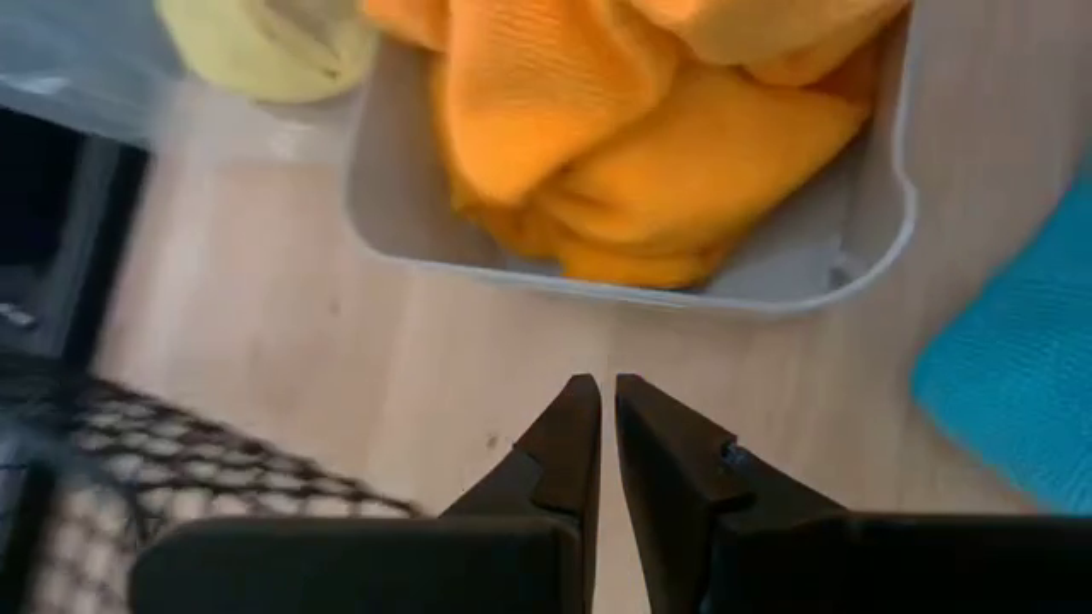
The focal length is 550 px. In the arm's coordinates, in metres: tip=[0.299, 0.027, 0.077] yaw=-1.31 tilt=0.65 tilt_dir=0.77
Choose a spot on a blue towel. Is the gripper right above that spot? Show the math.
Blue towel: at (1002, 374)
Spot straight below the gripper: (671, 417)
Offset right in the picture ≈ 0.089 m
Offset up in the picture ≈ 0.009 m
Picture right, in the arm's axes = (cos(yaw), sin(yaw)) = (cos(-1.31), sin(-1.31)) = (0.258, -0.966)
Picture up, in the arm's axes = (-sin(yaw), cos(yaw)) = (0.966, 0.258)
Move = offset right · picture right + offset up · picture up = 0.089 · (0.258, -0.966) + 0.009 · (0.966, 0.258) = (0.032, -0.084) m
New position = tip + move = (0.299, 0.027) + (0.032, -0.084) = (0.331, -0.057) m
Distance to move = √(0.032² + (-0.084)²) = 0.090 m
Lined up (within 0.02 m)? 0.090 ≥ 0.02, so no
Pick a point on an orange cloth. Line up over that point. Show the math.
Orange cloth: at (679, 125)
Spot straight below the gripper: (671, 417)
Offset right in the picture ≈ 0.015 m
Offset up in the picture ≈ 0.076 m
Picture right, in the arm's axes = (cos(yaw), sin(yaw)) = (cos(-1.31), sin(-1.31)) = (0.258, -0.966)
Picture up, in the arm's axes = (-sin(yaw), cos(yaw)) = (0.966, 0.258)
Move = offset right · picture right + offset up · picture up = 0.015 · (0.258, -0.966) + 0.076 · (0.966, 0.258) = (0.077, 0.005) m
New position = tip + move = (0.299, 0.027) + (0.077, 0.005) = (0.376, 0.032) m
Distance to move = √(0.077² + 0.005²) = 0.077 m
Lined up before moving (within 0.02 m)? 0.077 ≥ 0.02, so no
